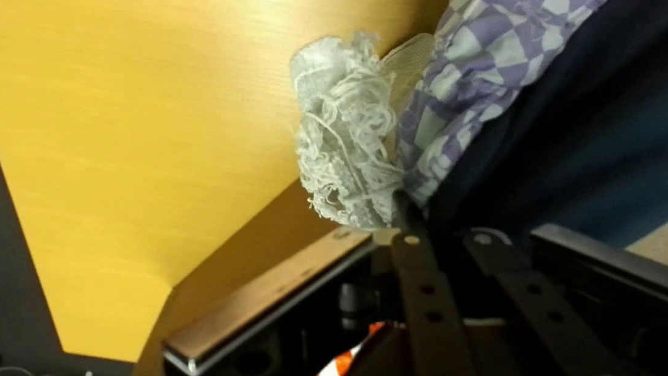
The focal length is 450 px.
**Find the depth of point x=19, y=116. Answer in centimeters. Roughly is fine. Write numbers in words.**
sixty centimetres

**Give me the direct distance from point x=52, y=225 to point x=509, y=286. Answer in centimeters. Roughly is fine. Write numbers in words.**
seventy-seven centimetres

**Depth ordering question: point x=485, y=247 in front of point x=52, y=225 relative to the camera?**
yes

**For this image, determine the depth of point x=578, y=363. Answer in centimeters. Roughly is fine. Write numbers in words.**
seven centimetres

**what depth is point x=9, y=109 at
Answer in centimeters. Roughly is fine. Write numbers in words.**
fifty-nine centimetres

